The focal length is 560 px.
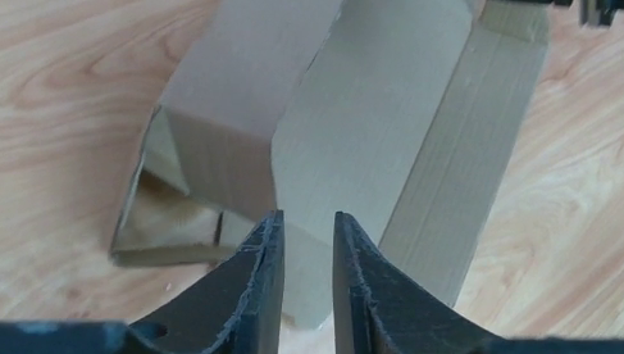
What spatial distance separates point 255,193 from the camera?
0.204 meters

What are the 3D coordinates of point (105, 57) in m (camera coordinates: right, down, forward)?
(-0.106, -0.062, 0.282)

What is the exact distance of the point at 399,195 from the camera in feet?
1.059

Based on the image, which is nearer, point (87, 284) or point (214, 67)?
point (214, 67)

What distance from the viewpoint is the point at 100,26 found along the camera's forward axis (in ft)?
0.930

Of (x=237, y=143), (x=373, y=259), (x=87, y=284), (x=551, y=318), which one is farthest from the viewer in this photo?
(x=551, y=318)

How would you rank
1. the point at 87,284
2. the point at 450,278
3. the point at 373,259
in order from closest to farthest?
the point at 373,259 → the point at 87,284 → the point at 450,278

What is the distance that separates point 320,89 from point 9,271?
183mm

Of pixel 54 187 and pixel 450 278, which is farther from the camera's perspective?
pixel 450 278

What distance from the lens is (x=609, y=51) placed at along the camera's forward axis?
15.96 inches

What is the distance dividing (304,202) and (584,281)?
19.5cm

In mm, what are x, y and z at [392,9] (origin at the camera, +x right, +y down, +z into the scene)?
(51, -106, 347)

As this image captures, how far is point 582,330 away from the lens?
1.143 feet

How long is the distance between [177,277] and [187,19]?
13.8 centimetres

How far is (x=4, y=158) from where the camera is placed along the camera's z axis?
25.7 centimetres

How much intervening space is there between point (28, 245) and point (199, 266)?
7.9 cm

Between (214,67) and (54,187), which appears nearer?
(214,67)

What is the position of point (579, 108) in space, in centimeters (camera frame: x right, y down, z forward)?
(18.7, -4.8, 38.4)

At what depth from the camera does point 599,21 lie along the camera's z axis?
0.599 ft

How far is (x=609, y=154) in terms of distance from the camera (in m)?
0.385

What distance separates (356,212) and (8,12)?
8.14 inches

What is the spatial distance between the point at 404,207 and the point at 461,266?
48mm

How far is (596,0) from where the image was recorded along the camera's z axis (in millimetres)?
171
